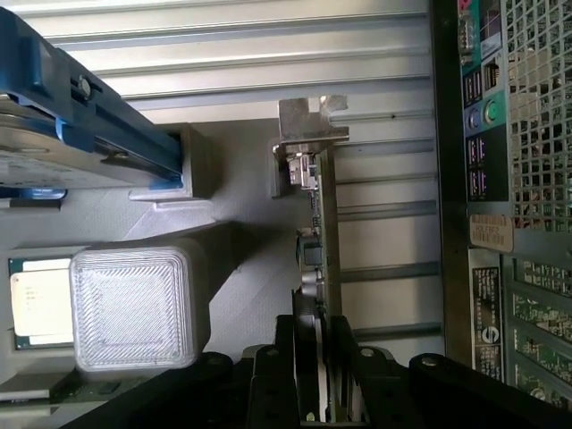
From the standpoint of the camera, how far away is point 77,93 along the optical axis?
89 mm

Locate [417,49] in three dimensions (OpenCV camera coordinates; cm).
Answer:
(8.3, -10.6, 22.0)

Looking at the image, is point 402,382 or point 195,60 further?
point 195,60

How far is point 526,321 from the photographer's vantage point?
202 mm

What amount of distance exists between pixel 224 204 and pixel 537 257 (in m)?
0.163

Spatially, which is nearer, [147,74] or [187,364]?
[187,364]

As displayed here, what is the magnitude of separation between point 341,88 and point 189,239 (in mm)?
170

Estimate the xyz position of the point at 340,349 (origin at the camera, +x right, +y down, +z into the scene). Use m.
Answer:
(0.018, 0.043, 0.116)

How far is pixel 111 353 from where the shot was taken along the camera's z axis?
0.077 metres

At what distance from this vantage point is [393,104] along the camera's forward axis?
221 mm

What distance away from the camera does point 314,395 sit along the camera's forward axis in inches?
5.02

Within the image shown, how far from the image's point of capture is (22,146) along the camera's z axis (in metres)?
0.102

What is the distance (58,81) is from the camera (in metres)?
0.079

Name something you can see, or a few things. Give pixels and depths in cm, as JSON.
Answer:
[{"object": "gpu", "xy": [321, 242], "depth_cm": 14.7}]

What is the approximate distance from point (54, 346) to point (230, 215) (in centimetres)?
13.0

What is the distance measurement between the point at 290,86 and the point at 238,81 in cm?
3.3

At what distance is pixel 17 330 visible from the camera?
0.201 meters

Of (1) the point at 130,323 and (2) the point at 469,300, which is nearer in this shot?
(1) the point at 130,323
